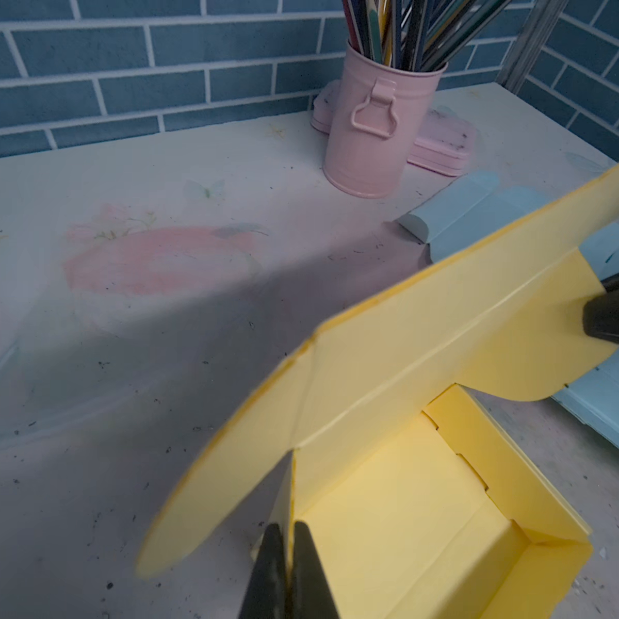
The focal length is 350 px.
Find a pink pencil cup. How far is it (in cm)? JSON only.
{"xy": [385, 97], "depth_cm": 31.0}
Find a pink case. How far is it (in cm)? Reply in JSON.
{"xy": [443, 143], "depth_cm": 42.0}
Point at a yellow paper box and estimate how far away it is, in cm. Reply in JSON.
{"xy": [447, 532], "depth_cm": 21.6}
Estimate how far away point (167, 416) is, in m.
0.239
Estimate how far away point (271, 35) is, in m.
0.425
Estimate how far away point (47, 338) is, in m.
0.260
